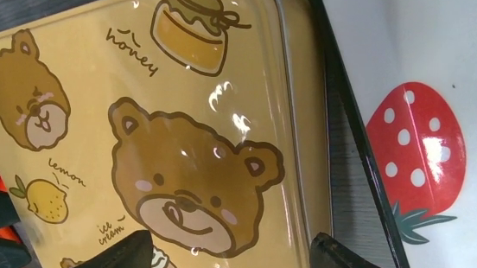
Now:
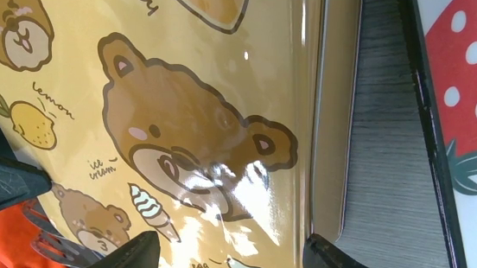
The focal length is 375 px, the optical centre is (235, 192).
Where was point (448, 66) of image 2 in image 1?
[386, 147]
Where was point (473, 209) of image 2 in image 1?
[419, 255]
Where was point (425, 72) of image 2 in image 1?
[368, 152]
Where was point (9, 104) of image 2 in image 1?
[26, 184]
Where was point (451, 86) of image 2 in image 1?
[390, 161]
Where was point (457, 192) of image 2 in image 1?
[405, 242]
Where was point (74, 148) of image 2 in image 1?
[82, 217]
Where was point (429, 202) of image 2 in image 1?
[386, 250]
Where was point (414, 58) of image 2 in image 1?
[359, 142]
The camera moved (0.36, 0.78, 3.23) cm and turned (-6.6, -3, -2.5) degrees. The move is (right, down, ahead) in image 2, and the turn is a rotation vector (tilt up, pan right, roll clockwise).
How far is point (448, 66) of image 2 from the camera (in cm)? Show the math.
Match in image 1: (386, 147)
Lens distortion: small
Corrected for the turn = (386, 147) rotated by (6.6, 3, 2.5) degrees = (416, 108)
Parallax in y = 108 − 66 = 42 px
Pixels from centre = 108 − 192 = -84 px
Depth = (focal length × move down − pixels from centre × move ahead) ÷ parallax = (375 × 0.78 − (-84) × 3.23) ÷ 42 = (292.5 − (-271.32)) ÷ 42 = 563.82 ÷ 42 = 13.4 cm
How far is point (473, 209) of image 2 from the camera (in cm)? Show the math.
Match in image 1: (419, 255)
Lens distortion: small
Corrected for the turn = (419, 255) rotated by (6.6, 3, 2.5) degrees = (439, 221)
Parallax in x = 439 − 473 = -34 px
Pixels from centre = 439 − 235 = 204 px
Depth = (focal length × move right − pixels from centre × move ahead) ÷ parallax = (375 × 0.36 − 204 × 3.23) ÷ (-34) = (135 − 658.92) ÷ (-34) = -523.92 ÷ (-34) = 15.4 cm
